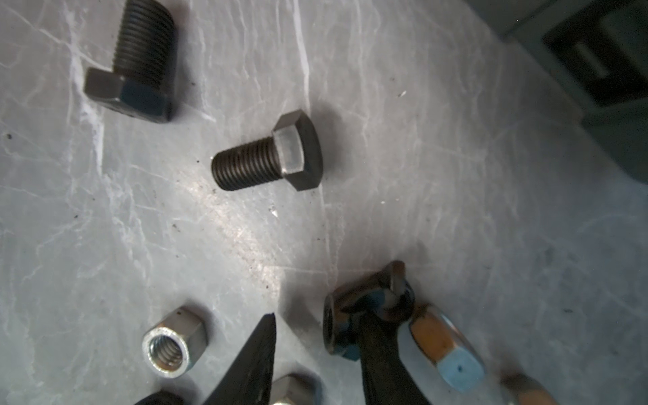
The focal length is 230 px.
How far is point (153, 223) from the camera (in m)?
0.108
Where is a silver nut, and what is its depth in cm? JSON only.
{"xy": [174, 343], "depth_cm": 10.7}
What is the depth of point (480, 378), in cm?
7.5
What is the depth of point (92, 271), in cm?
11.6
